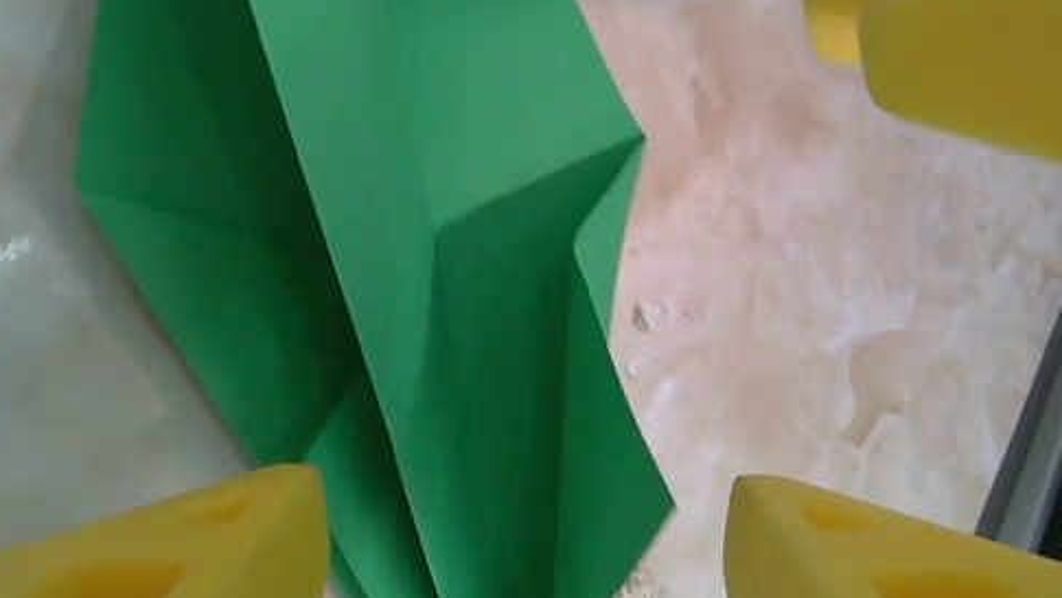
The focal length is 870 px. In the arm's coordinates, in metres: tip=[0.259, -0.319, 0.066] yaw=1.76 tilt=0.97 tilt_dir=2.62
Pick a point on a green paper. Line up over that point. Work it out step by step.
Green paper: at (445, 244)
Where the gripper would land: (294, 474)
Gap right in the picture ≈ 0.025 m
Gap up in the picture ≈ 0.038 m
Picture right, in the arm's axes = (cos(yaw), sin(yaw)) = (cos(1.76), sin(1.76)) = (-0.188, 0.982)
Picture up, in the arm's axes = (-sin(yaw), cos(yaw)) = (-0.982, -0.188)
Move = gap right × picture right + gap up × picture up = 0.025 × (-0.188, 0.982) + 0.038 × (-0.982, -0.188) = (-0.042, 0.017) m
Target = tip + move = (0.259, -0.319) + (-0.042, 0.017) = (0.217, -0.302) m
Distance to move = √((-0.042)² + 0.017²) = 0.045 m
Already lined up (within 0.02 m)? 0.045 ≥ 0.02, so no
